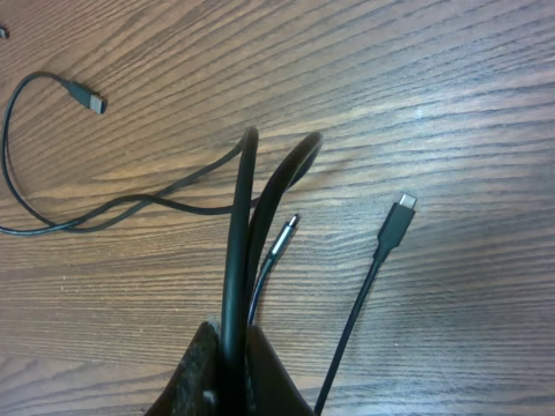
Determine whether the surface at (137, 50) is located at a distance greater than 20 centimeters from the camera. Format: JSON
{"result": true}

i need the depth for the surface at (157, 301)
I need it in centimeters. Format: JSON
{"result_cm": 29.2}

Distance from camera to the surface at (306, 34): does it exceed 40 centimeters? Format: JSON
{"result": false}

Say which is nearer to the lens: the surface at (112, 374) or the surface at (504, 66). Format: JSON
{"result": "surface at (504, 66)"}

Judging by depth only, is the surface at (516, 202) nearer to the viewer than the surface at (208, 103)? Format: JSON
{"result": true}

